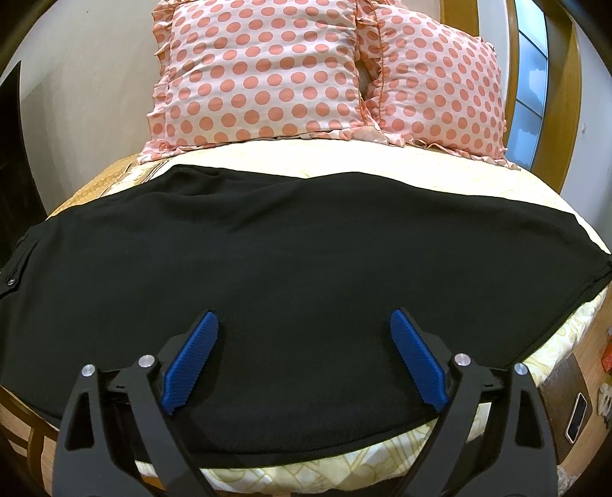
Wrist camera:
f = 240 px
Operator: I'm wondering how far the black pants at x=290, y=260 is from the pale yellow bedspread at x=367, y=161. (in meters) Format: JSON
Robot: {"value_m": 0.240}
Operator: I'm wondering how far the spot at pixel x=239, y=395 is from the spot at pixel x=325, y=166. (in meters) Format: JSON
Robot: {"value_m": 0.279}
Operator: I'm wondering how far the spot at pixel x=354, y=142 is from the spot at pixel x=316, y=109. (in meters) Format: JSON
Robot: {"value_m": 0.096}
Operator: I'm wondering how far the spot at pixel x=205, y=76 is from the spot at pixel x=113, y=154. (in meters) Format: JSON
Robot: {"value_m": 0.393}
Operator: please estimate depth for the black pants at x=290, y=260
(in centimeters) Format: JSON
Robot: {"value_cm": 15.1}
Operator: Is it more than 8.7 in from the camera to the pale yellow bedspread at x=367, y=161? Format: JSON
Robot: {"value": true}
